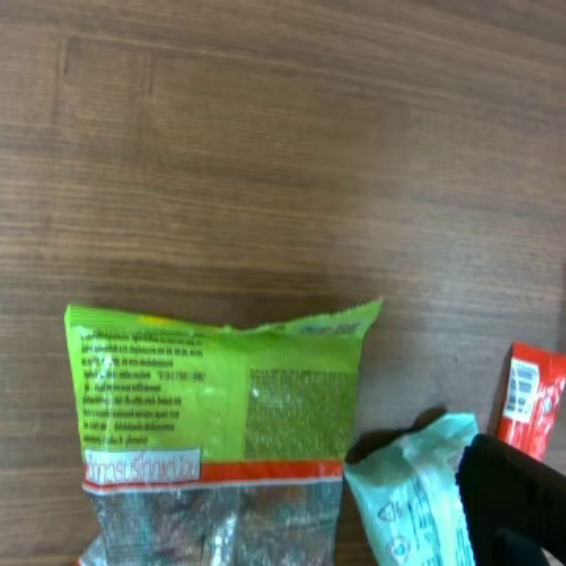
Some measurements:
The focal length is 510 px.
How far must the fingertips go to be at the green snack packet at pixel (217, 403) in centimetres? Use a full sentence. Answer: The green snack packet at pixel (217, 403) is located 11.3 centimetres from the end effector's fingertips.
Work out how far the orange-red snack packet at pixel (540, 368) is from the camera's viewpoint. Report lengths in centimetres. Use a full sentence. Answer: In camera coordinates, the orange-red snack packet at pixel (540, 368) has a depth of 28.4 centimetres.
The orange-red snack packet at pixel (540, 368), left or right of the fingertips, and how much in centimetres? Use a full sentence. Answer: Relative to the jaws, the side-to-side position of the orange-red snack packet at pixel (540, 368) is 18.6 centimetres to the right.
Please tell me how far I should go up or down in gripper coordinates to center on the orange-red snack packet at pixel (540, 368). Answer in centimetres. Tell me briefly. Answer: You'd move 9.6 centimetres down.
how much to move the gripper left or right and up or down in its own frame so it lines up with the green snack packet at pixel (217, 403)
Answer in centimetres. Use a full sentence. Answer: It's 0.4 centimetres to the right and 6.3 centimetres down in the gripper's frame.
